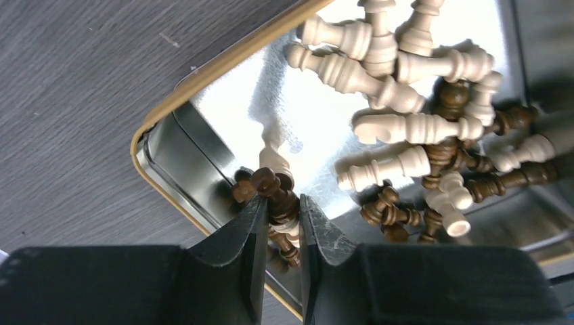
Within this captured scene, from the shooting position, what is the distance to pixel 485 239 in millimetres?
194

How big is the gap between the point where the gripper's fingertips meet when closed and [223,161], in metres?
0.060

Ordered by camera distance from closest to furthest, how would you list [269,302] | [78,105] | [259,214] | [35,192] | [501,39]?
[259,214] < [501,39] < [78,105] < [35,192] < [269,302]

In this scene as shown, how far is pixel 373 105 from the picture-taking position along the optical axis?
14.9 cm

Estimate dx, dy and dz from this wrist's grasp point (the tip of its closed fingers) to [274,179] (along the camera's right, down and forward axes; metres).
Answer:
(-0.002, -0.011, -0.016)

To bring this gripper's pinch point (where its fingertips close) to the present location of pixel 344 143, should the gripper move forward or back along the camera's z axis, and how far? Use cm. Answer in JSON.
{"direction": "forward", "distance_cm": 3.5}

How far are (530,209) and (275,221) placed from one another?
0.570 feet

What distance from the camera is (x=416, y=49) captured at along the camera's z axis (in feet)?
0.448

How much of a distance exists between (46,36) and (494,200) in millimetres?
294

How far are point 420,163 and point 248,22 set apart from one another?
0.400 ft

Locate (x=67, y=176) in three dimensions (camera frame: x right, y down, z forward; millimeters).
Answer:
(-155, 9, 205)

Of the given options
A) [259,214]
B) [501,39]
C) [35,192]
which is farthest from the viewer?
[35,192]

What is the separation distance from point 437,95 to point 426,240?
3.93 inches

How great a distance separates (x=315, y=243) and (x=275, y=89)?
0.105m

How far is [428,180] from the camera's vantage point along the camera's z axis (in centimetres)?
18.4

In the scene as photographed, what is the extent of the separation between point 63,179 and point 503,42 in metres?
0.287

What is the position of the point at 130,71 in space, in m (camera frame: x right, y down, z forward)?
(-0.088, -0.052, 0.163)

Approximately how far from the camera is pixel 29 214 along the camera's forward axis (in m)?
0.226

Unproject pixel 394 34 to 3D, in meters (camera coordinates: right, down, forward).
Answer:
(0.051, -0.061, 0.139)

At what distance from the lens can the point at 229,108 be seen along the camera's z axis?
6.73 inches

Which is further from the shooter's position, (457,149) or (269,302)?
(269,302)

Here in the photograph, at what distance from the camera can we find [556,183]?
0.580 feet

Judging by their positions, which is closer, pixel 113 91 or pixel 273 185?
pixel 273 185

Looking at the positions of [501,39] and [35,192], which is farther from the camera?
[35,192]

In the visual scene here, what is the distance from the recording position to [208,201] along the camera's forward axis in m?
0.170

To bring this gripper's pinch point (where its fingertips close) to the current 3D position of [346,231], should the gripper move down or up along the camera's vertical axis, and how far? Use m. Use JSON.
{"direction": "down", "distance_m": 0.035}

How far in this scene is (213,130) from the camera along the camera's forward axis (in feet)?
0.585
